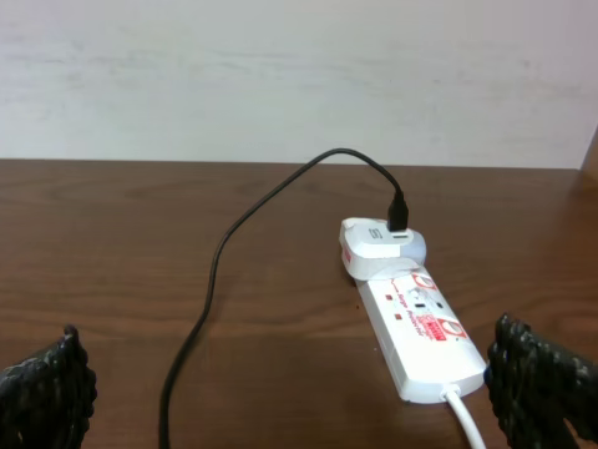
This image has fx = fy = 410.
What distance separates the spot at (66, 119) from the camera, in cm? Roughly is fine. It's about 55 centimeters away.
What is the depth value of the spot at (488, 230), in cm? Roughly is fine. 49 centimeters.
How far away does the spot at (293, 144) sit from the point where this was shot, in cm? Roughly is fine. Its depth is about 61 centimeters.
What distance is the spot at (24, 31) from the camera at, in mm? Estimated at 484 millimeters.
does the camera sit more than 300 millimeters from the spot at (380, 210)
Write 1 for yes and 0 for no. 1
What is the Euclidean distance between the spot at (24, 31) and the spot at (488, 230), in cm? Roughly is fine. 62 centimeters
